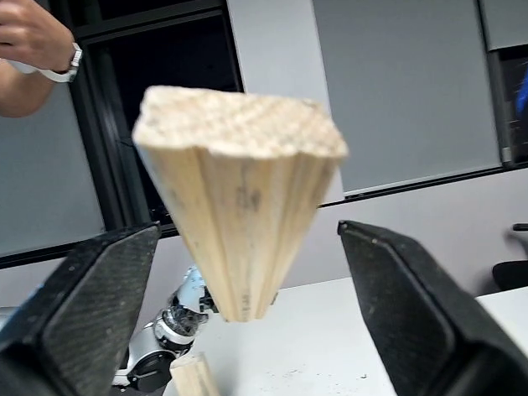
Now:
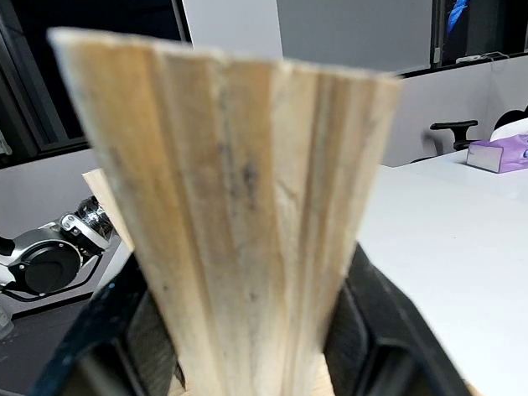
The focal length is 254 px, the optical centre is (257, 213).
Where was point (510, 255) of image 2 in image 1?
out of view
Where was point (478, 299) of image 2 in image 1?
out of view
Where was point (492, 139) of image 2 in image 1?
out of view
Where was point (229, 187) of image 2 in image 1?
moved
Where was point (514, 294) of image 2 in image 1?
out of view
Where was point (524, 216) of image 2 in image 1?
out of view
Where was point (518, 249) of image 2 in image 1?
out of view
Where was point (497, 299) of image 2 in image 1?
out of view
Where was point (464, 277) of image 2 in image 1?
out of view
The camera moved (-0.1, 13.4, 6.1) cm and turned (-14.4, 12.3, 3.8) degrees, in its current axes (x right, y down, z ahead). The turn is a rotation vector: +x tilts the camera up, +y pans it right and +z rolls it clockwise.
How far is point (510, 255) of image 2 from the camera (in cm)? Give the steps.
Match in image 1: out of view, so can't triangulate
Depth ≈ 33.5 cm
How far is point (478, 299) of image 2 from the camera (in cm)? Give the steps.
Match in image 1: out of view, so can't triangulate
Depth ≈ 28.6 cm
